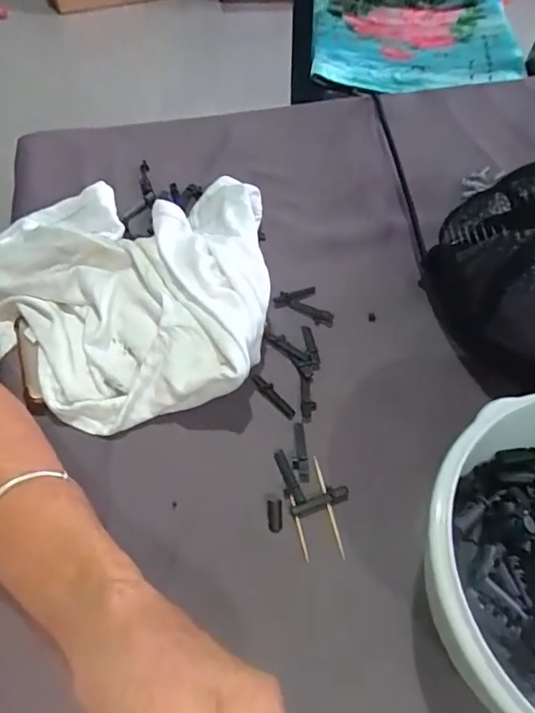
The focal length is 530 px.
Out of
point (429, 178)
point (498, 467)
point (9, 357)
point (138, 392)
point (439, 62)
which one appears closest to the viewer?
point (498, 467)

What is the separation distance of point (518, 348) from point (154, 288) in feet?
0.926

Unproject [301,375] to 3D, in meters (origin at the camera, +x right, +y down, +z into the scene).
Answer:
(0.023, 0.012, 0.356)

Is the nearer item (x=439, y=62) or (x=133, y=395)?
(x=133, y=395)

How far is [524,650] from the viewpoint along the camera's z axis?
21.7cm

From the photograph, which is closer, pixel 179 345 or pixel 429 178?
pixel 179 345

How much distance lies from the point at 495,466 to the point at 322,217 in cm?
25.0

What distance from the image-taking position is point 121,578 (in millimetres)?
239

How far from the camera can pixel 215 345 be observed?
0.325 meters

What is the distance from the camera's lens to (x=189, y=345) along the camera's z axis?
0.329m

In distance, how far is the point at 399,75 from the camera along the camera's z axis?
2.839ft

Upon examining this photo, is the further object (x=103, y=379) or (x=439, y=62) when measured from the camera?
(x=439, y=62)

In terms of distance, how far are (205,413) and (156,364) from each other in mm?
45

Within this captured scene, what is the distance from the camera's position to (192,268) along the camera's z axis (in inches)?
13.59

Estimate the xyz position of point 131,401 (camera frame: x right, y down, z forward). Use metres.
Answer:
(-0.086, 0.028, 0.338)

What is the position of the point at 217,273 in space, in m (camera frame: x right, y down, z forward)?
(-0.033, -0.055, 0.346)

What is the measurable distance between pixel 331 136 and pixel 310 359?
0.804 feet

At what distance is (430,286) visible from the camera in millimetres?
393

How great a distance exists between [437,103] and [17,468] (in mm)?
484

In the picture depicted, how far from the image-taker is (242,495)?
0.317m

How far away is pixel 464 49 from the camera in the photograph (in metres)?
0.882

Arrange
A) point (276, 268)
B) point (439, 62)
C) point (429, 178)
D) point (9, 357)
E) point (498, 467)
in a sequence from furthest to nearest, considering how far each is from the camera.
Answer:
point (439, 62), point (429, 178), point (276, 268), point (9, 357), point (498, 467)

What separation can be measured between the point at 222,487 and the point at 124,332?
12.0cm
